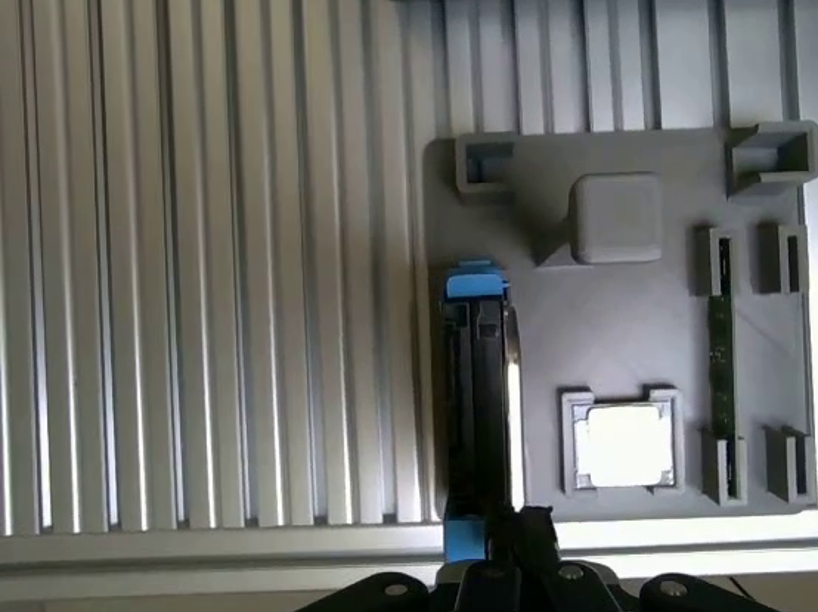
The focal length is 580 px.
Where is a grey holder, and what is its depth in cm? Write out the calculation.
Pixel: (772, 157)
Edge pixels: (771, 124), (776, 194)
Apparent size = sqrt((776 - 771)^2 + (194 - 124)^2) = 70 px
True size: about 3.6 cm
Distance = focal length * true size / apparent size = 580 * 3.6 / 70 = 29.8 cm
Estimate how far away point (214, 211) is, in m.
0.331
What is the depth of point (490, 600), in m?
0.094
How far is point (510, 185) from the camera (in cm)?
28.5
